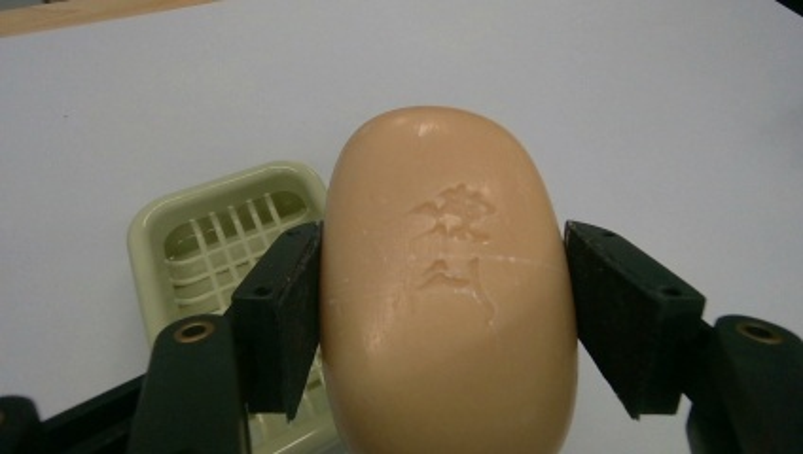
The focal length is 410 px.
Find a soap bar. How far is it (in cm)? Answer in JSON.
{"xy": [449, 335], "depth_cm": 7.5}
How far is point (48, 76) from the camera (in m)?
0.25
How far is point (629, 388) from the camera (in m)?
0.07
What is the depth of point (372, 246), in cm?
8.3
